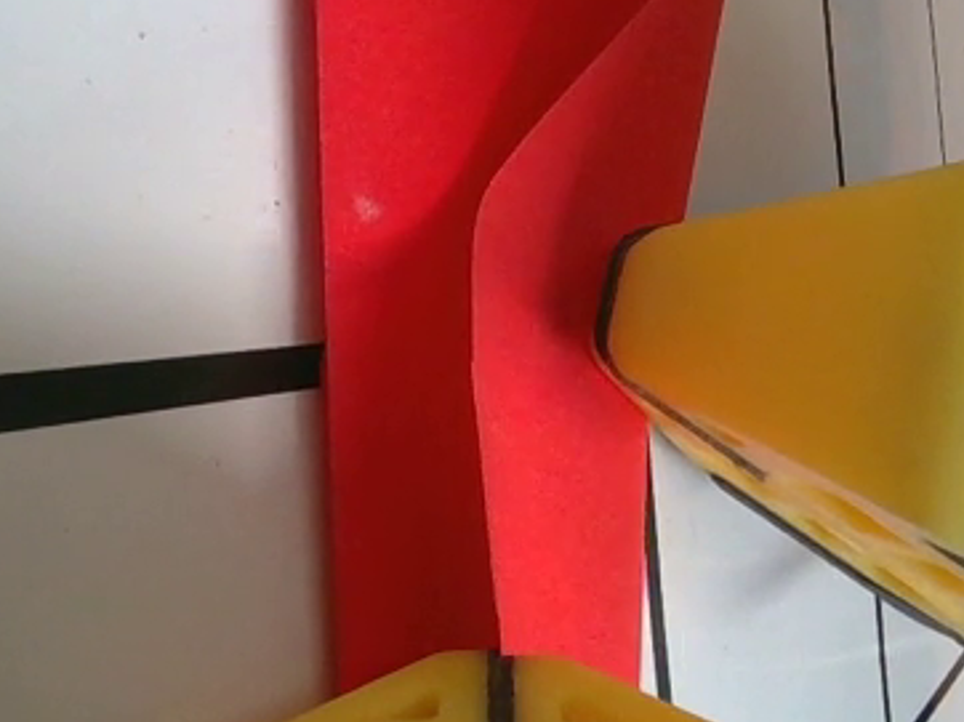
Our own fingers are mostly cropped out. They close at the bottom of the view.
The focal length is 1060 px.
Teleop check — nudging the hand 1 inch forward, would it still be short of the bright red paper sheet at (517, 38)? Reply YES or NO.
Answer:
YES
